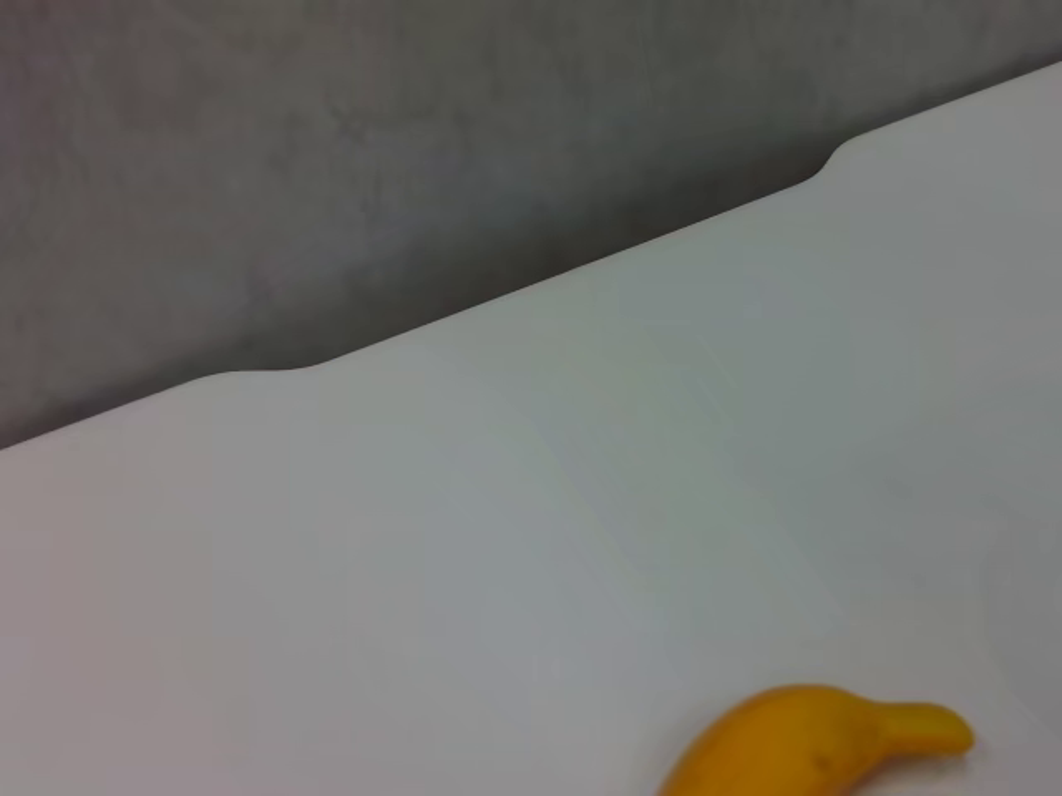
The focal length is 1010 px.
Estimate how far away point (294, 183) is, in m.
0.500
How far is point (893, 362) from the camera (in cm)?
47.7
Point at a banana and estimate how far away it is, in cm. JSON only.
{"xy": [798, 738], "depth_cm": 28.9}
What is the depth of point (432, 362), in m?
0.517
